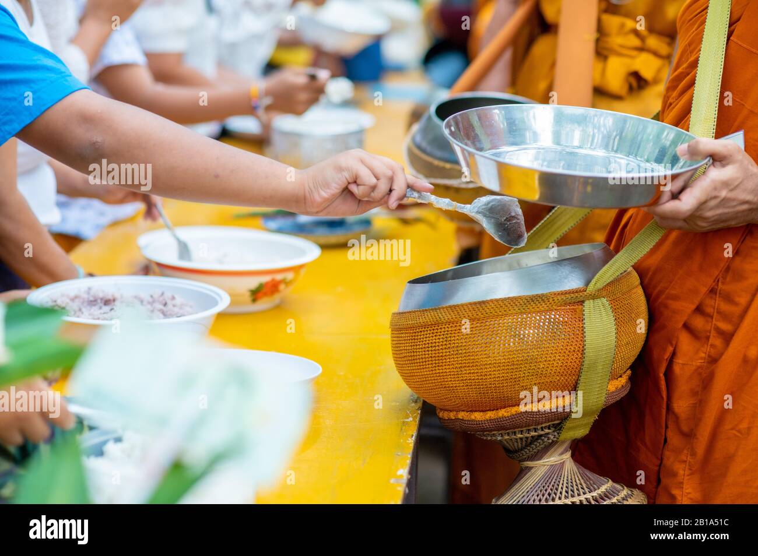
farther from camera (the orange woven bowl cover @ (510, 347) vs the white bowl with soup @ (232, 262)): The white bowl with soup.
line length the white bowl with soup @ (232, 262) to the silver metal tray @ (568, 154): 0.52 m.
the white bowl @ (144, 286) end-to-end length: 0.22 m.
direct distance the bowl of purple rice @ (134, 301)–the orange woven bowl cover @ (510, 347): 0.44 m.
